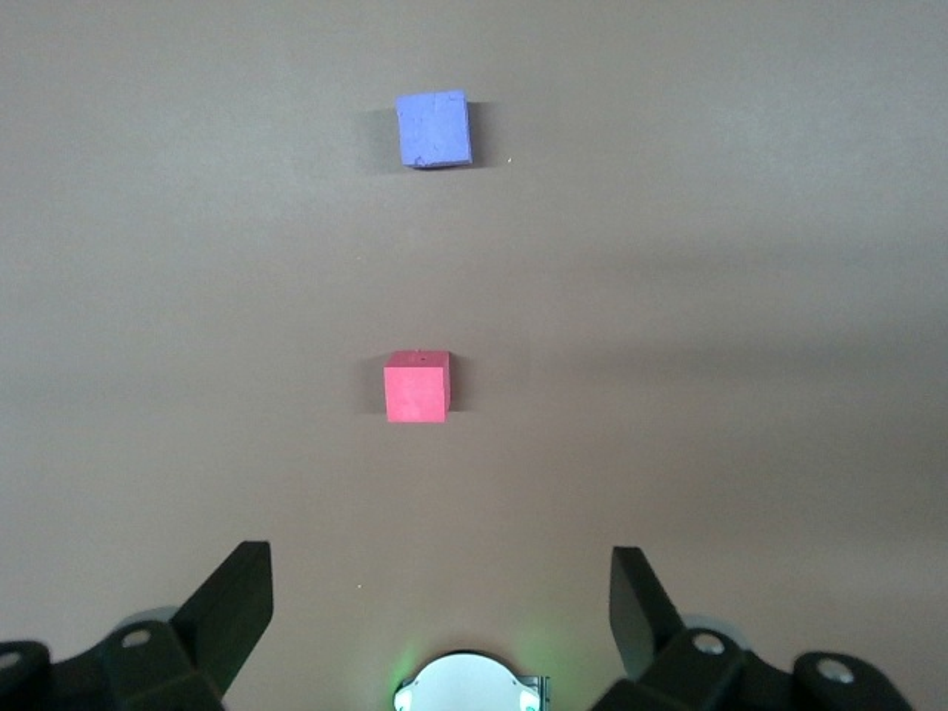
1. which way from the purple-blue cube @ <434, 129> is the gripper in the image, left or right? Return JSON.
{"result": "right"}
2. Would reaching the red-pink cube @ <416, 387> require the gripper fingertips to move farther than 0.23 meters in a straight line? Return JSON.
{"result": true}
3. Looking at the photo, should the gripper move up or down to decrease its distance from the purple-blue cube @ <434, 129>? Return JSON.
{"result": "up"}
